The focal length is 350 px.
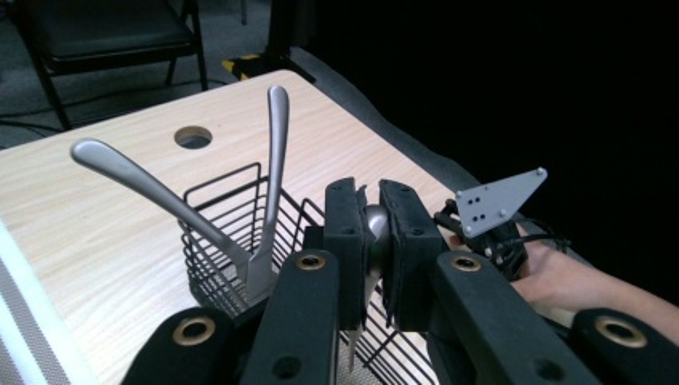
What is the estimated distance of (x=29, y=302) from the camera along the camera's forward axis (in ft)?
0.981

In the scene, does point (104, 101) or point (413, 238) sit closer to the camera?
point (413, 238)

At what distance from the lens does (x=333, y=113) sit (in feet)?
1.908

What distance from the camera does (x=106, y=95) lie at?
1353mm

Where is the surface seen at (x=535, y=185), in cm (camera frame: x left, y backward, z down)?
(-17.0, -30.0, -0.7)

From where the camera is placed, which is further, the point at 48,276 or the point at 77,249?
the point at 77,249

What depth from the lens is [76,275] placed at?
32.2cm

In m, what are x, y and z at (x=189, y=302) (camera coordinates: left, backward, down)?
(0.143, -0.329, 0.104)

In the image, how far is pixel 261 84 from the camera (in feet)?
1.944

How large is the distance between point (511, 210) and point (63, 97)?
1.599 m

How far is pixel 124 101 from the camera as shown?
1355mm

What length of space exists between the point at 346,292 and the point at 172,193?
186mm

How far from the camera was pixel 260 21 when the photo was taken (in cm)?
203.2

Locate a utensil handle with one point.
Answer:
(373, 233)

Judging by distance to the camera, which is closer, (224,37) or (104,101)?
(104,101)

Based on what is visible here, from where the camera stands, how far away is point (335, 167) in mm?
495

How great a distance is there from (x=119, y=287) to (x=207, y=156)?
19.3 cm

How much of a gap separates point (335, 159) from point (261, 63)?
1.371 m
